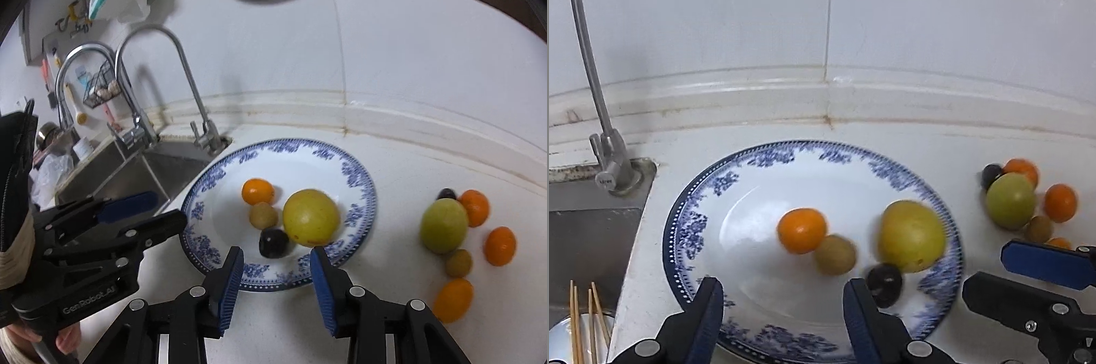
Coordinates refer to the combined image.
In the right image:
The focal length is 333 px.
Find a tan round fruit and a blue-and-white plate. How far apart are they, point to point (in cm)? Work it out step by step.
Tan round fruit: pixel (836, 254), depth ≈ 21.1 cm
Blue-and-white plate: pixel (701, 208), depth ≈ 25.4 cm
Gap in the image plane ≈ 10.2 cm
Depth gap = 25.4 - 21.1 = 4.3 cm
Total distance = √(gap in the image plane² + depth gap²) = √(10.2² + 4.3²) = 11.1 cm
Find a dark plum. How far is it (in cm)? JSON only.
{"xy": [885, 284], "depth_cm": 19.2}
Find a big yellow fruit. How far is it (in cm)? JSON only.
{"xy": [911, 235], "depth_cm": 19.3}
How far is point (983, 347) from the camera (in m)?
0.174
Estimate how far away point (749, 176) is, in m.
0.286
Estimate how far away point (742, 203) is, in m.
0.266
